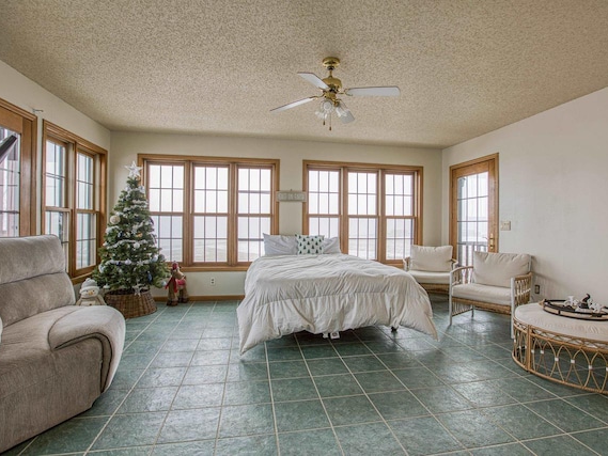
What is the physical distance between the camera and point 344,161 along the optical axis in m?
5.89

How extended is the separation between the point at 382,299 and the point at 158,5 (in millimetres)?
2933

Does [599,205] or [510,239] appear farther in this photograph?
[510,239]

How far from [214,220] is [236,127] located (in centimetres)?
161

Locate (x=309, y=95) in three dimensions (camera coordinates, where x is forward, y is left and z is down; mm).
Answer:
(3691, -62, -1450)

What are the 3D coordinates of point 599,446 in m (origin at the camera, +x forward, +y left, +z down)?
(1.82, -1.64, 1.21)

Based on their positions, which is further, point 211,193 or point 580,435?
point 211,193

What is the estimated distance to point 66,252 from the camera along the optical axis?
4371 millimetres

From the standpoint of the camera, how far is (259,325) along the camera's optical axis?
3.03 meters

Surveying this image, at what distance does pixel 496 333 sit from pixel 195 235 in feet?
14.9

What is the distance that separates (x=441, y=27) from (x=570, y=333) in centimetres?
250

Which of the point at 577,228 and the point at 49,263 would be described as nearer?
the point at 49,263

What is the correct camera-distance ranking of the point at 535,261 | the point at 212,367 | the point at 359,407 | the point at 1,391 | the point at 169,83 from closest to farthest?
the point at 1,391 → the point at 359,407 → the point at 212,367 → the point at 169,83 → the point at 535,261

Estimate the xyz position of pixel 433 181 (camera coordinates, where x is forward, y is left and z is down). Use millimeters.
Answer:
(6198, -2411, -875)

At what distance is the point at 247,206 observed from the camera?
5774 millimetres

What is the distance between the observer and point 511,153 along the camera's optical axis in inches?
179

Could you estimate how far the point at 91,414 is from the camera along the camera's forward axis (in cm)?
220

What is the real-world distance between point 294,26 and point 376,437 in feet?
8.90

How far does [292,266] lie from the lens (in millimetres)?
3884

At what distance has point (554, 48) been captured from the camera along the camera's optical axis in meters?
2.56

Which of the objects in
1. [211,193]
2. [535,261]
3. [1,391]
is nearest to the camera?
[1,391]

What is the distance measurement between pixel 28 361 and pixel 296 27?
267cm

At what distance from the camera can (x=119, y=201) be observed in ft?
15.5
